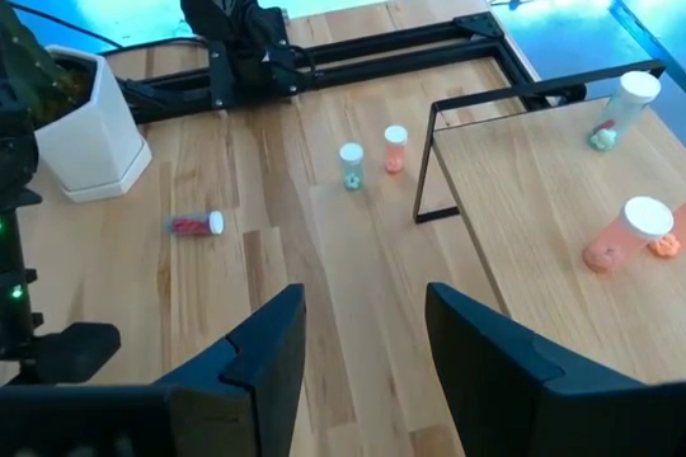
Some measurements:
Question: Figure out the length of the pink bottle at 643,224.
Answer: 6.4 centimeters

